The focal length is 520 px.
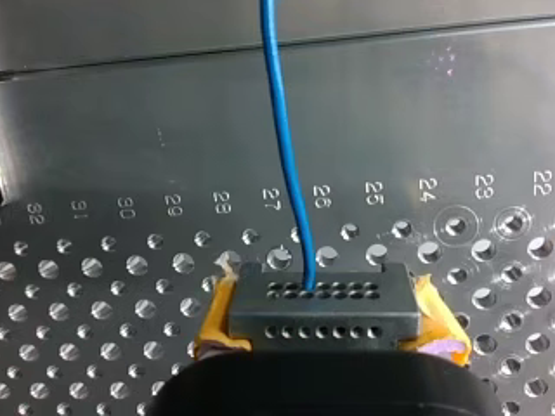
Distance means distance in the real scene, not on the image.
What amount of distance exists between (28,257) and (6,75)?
0.246 ft

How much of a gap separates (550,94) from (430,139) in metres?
0.042

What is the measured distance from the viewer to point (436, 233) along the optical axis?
19.6cm

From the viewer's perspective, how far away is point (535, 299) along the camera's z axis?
19.5 centimetres

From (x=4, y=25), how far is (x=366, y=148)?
0.470ft

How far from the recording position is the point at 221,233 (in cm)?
21.2

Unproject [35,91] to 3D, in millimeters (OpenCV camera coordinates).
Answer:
(-93, -45, 210)

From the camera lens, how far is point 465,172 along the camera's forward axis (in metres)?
0.188

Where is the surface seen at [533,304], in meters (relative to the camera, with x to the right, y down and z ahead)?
(0.099, 0.037, 0.196)

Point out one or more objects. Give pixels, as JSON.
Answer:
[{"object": "blue cable", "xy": [285, 148]}]

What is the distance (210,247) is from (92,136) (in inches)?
2.47

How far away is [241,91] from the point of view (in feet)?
0.640

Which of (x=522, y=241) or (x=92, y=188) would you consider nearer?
(x=522, y=241)

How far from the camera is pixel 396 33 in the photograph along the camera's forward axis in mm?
180

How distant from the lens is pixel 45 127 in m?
0.213

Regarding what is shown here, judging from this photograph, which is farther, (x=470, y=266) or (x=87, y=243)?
(x=87, y=243)

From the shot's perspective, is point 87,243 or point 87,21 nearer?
point 87,21

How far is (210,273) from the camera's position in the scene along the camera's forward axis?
0.218 metres
